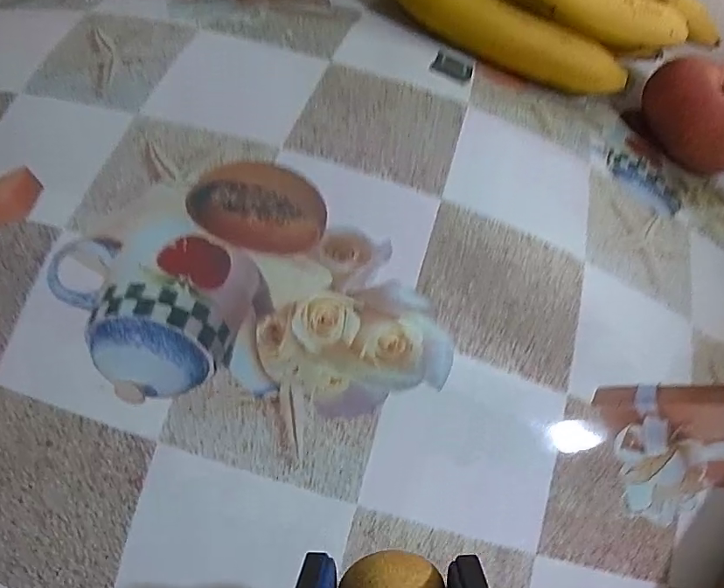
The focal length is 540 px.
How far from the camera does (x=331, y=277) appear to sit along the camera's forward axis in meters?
0.20

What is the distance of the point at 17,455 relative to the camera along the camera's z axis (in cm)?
14.5

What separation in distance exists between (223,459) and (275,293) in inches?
2.37

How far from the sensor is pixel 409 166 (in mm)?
223

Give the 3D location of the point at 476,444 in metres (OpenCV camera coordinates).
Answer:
(0.040, 0.051, 0.178)

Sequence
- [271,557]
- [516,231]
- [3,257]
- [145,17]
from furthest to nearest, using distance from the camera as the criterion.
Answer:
1. [145,17]
2. [516,231]
3. [3,257]
4. [271,557]

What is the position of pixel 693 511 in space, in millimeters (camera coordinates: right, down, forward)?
(143, 85, 184)

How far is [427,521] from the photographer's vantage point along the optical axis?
0.533 feet

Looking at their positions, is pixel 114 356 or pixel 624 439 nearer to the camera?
pixel 114 356

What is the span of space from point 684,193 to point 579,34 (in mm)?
107

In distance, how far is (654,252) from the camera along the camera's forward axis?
0.781 feet

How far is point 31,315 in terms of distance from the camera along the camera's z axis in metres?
0.17

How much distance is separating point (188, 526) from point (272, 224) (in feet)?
0.36

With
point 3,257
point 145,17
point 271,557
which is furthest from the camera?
point 145,17

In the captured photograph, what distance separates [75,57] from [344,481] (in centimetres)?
23.4

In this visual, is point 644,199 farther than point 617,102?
No

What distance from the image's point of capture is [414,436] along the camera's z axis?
175 millimetres

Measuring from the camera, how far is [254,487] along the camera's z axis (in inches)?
6.18

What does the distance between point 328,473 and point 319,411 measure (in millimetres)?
20

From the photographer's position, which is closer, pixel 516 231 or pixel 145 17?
pixel 516 231

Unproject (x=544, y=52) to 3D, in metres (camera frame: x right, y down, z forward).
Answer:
(0.092, -0.134, 0.256)

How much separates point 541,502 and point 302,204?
14.3 centimetres

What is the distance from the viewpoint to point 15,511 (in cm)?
13.7
